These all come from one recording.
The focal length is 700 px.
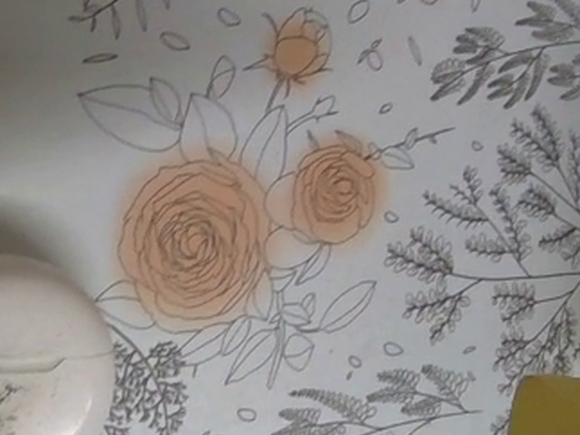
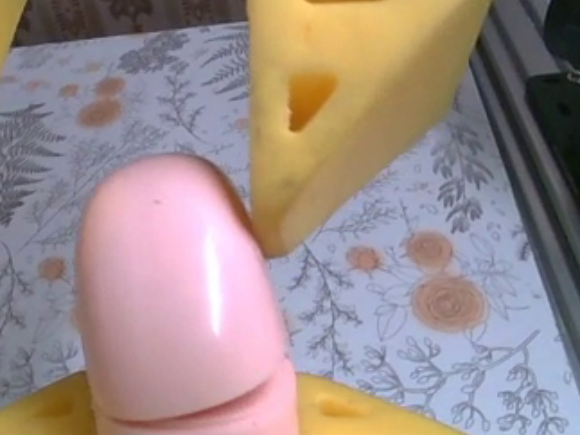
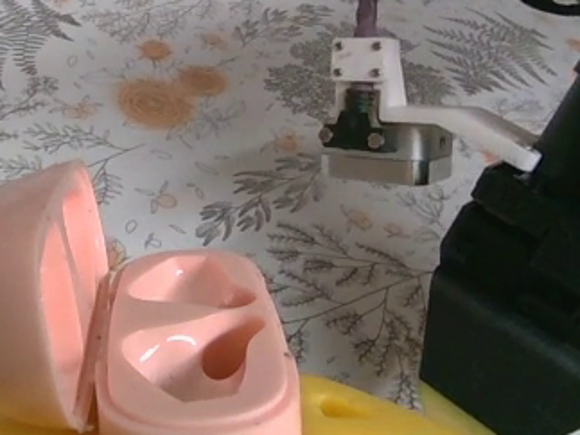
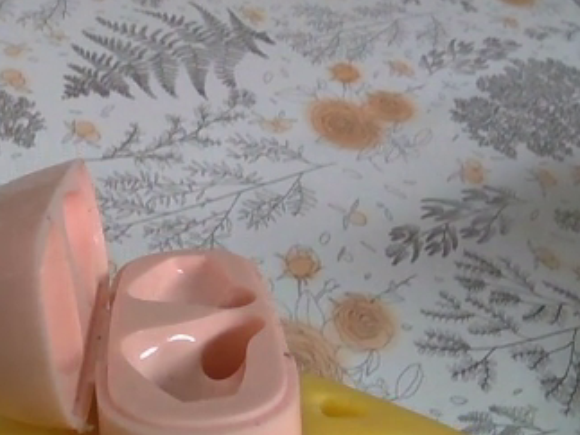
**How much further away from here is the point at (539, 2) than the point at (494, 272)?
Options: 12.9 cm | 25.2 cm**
25.2 cm

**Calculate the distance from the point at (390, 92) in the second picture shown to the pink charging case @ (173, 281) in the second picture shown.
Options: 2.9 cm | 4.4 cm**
2.9 cm

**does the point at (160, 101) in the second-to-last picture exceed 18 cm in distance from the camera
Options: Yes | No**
Yes

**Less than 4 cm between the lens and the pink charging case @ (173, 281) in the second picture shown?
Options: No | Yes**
No

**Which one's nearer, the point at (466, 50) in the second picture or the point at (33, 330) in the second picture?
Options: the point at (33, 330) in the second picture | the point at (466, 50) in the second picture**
the point at (466, 50) in the second picture

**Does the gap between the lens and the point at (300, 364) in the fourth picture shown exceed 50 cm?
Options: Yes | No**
No

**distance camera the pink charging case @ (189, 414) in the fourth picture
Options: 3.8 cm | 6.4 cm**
6.4 cm

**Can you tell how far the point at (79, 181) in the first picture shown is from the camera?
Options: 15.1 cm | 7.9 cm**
15.1 cm

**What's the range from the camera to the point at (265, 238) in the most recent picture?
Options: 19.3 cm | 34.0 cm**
34.0 cm

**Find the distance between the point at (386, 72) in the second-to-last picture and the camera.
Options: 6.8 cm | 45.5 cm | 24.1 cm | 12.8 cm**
24.1 cm

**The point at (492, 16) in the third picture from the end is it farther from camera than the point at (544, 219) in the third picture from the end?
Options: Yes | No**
Yes

